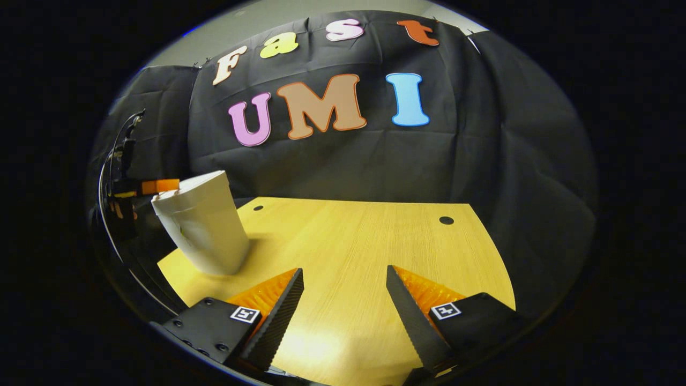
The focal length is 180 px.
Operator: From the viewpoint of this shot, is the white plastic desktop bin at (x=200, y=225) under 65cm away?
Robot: Yes.
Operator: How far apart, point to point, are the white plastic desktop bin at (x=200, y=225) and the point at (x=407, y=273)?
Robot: 39.6cm.
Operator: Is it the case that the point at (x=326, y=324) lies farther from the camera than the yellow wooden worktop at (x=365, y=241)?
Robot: No.
